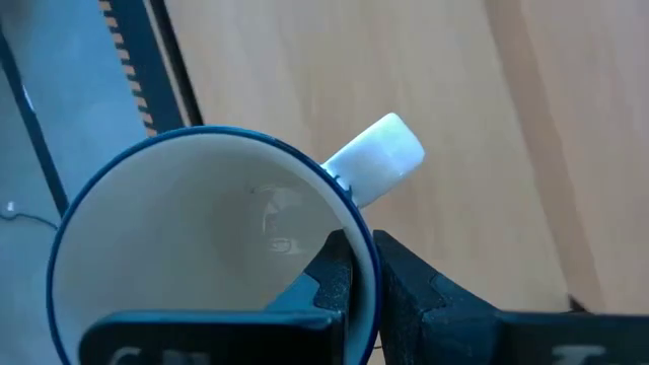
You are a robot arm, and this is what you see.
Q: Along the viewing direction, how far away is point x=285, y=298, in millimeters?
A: It's 63 millimeters away.
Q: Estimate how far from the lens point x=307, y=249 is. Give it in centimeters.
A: Point x=307, y=249 sits about 12.4 centimeters away.
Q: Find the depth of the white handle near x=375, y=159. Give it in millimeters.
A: About 95 millimeters from the camera.
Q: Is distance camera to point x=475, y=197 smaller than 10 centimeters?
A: No
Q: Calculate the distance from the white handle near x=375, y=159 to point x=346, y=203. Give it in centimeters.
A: Close to 2.0 centimeters.
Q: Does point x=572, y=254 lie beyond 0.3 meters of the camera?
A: No
